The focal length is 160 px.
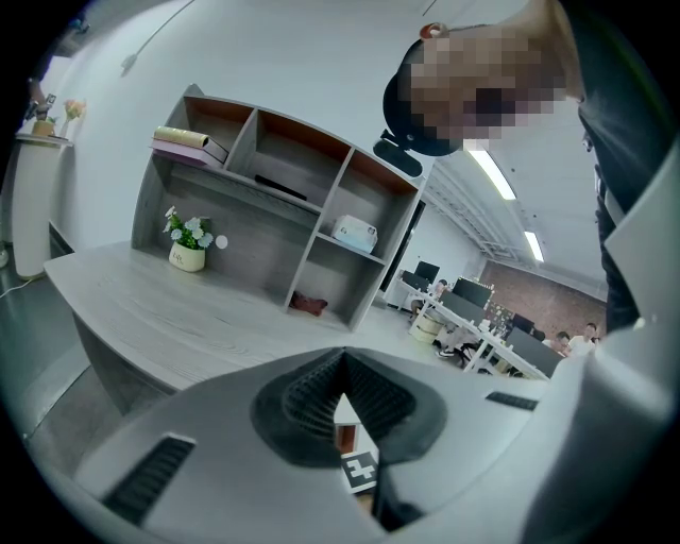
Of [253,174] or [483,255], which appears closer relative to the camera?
[253,174]

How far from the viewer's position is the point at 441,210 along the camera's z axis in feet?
11.469

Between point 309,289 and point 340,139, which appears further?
point 309,289

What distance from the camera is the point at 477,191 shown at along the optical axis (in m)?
2.230

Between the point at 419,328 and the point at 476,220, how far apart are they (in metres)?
3.062

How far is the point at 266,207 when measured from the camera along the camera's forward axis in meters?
0.486

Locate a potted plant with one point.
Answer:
[187, 255]

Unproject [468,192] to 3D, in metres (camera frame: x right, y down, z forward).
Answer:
(2.446, -1.523, 2.426)

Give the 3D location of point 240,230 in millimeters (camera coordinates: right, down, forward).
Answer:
(-347, -144, 492)

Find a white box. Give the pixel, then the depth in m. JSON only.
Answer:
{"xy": [355, 232], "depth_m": 0.490}

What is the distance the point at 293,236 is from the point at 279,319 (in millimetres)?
279

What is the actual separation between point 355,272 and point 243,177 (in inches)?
18.99

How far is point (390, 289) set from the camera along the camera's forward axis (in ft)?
12.525

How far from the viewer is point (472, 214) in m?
3.030

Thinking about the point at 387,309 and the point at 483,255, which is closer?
the point at 387,309

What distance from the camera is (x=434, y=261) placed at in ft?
12.832

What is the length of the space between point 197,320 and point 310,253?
39.8 centimetres

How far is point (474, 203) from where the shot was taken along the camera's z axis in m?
2.598

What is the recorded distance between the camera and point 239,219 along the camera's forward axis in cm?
48.1
